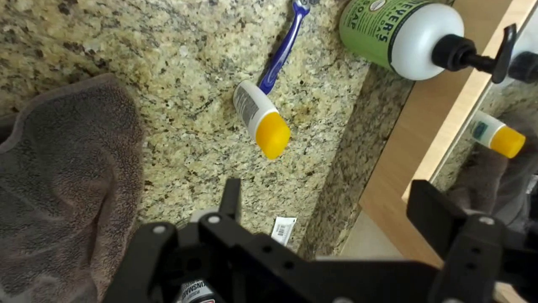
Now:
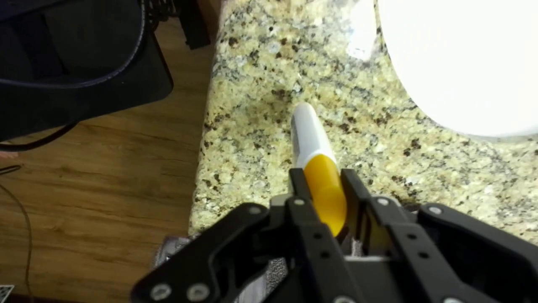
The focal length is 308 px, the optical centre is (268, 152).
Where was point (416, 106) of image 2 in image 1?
out of view
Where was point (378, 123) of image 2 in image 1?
out of view
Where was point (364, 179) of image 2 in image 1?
[28, 49]
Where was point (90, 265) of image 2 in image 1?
out of view
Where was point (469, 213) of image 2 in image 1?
[177, 81]
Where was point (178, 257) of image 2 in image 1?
on the gripper
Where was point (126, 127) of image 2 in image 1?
out of view
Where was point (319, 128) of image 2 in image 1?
out of view
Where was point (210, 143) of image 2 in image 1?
out of view
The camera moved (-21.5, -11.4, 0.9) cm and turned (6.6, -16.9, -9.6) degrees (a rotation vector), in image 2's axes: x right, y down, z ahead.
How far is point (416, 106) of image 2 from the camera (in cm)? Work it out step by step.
Match in image 1: out of view, so can't triangulate
Estimated depth: about 29.7 cm
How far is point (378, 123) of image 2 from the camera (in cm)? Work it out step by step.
Match in image 1: out of view, so can't triangulate
Estimated depth: about 30.3 cm
